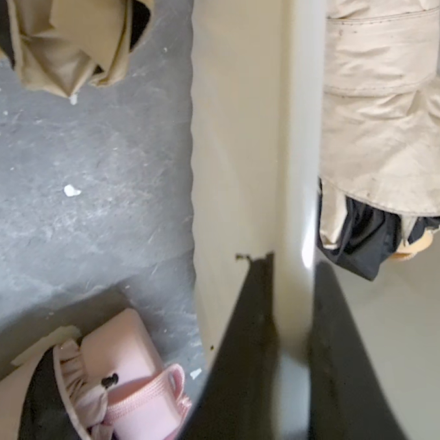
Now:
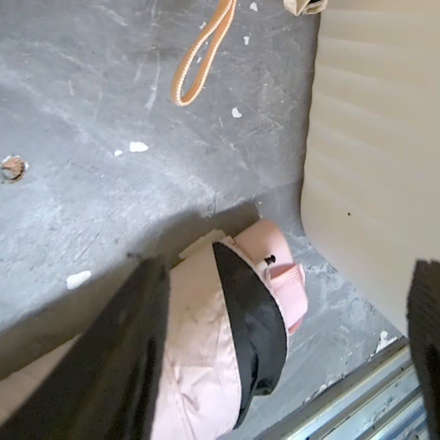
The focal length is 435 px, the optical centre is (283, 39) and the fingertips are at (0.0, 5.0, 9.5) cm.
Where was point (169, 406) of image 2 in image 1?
out of view
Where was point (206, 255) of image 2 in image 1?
[21, 380]
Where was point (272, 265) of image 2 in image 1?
[114, 386]
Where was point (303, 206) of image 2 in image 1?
[196, 279]
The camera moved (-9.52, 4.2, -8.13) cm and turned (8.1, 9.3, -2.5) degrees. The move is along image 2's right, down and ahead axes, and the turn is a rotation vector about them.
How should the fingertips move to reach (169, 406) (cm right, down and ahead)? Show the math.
Match in image 1: out of view, so can't triangulate
Depth by eye ≈ 17.4 cm
Right of the camera ≈ -4.6 cm
Down from the camera ≈ 13.8 cm
From the fingertips = (right, down, depth) - fingertips = (-4.6, 13.8, 17.4) - (0.0, 5.0, 9.5) = (-4.6, 8.8, 7.9) cm
Is that point where the fingertips would close? no
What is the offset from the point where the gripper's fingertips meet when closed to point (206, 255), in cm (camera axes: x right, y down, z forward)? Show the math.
Match in image 1: (21, 380)
Lens distortion: small
Without the rotation = (21, 380) rotated by (-8.1, -9.3, 2.5) degrees = (-160, 536)
Parallax in x = -160 - 206 = -366 px
Pixels from centre = -160 - 283 = -443 px
Depth = (focal length * move right - pixels from centre * move ahead) / parallax = (435 * (-9.52) - (-443) * (-8.13)) / (-366) = (-4141.2 - 3601.59) / (-366) = -7742.79 / (-366) = 21.2 cm
Right of the camera ≈ -3.7 cm
Down from the camera ≈ 9.8 cm
From the fingertips = (right, down, depth) - fingertips = (-3.7, 9.8, 21.2) - (0.0, 5.0, 9.5) = (-3.7, 4.8, 11.7) cm
Is that point where the fingertips would close? no
